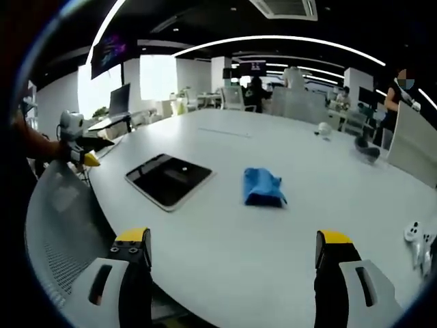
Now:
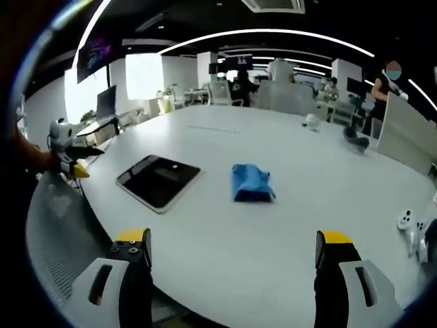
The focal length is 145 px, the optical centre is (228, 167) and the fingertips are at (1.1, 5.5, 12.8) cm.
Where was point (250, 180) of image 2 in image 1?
[262, 184]
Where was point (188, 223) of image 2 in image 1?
[196, 223]
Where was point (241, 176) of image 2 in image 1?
[253, 180]
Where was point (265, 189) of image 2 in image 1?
[276, 194]
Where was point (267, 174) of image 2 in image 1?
[279, 180]
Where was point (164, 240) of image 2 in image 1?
[170, 239]
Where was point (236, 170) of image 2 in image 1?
[248, 174]
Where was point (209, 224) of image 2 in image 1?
[217, 226]
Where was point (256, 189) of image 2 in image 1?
[267, 194]
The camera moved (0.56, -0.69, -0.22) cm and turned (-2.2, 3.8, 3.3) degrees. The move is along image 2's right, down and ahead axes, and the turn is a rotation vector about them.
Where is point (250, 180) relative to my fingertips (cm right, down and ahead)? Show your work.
Same point in image 1: (262, 184)
Lens distortion: small
Corrected for the turn = (262, 184) rotated by (2.2, -3.8, -3.3) degrees = (253, 177)
Parallax in x = 253 - 250 = 3 px, too small to triangulate
Depth: about 29.3 cm
Right of the camera: about 4.7 cm
Down from the camera: about 2.7 cm
From the fingertips = (right, down, depth) - fingertips = (4.7, 2.7, 29.3) - (1.1, 5.5, 12.8) = (3.6, -2.8, 16.5) cm
Is that point where the fingertips would close? no
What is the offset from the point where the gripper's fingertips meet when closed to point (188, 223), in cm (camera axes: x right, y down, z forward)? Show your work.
Same point in image 1: (196, 223)
Lens distortion: small
Corrected for the turn = (196, 223) rotated by (2.2, -3.8, -3.3) degrees = (189, 220)
Parallax in y = 220 - 223 = -3 px, too small to triangulate
Depth: about 23.7 cm
Right of the camera: about -7.1 cm
Down from the camera: about 9.9 cm
From the fingertips = (right, down, depth) - fingertips = (-7.1, 9.9, 23.7) - (1.1, 5.5, 12.8) = (-8.2, 4.4, 10.9) cm
Is that point where the fingertips would close? no
